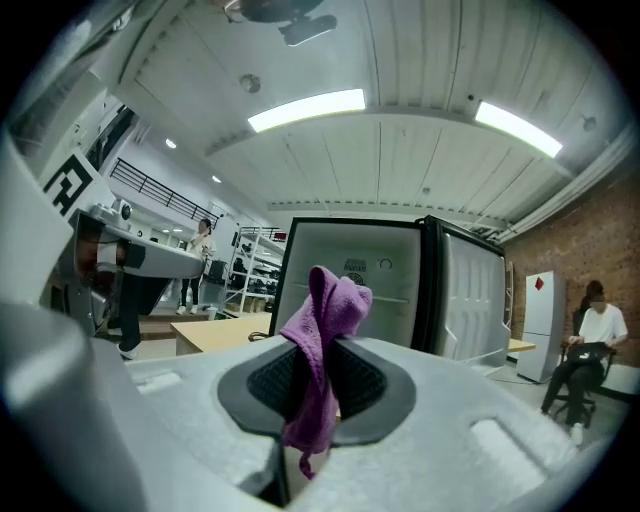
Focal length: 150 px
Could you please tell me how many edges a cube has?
Twelve edges
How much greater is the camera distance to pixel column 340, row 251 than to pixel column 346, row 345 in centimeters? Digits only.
55.4
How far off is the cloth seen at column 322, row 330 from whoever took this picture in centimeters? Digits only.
9.1
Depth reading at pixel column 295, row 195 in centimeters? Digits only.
305.1
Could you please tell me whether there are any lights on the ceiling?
Yes, there are bright lights on the ceiling.
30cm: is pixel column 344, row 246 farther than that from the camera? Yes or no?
Yes
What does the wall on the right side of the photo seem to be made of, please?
Reddish-brown brick
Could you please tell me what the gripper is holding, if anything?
The gripper is holding a purple cloth.
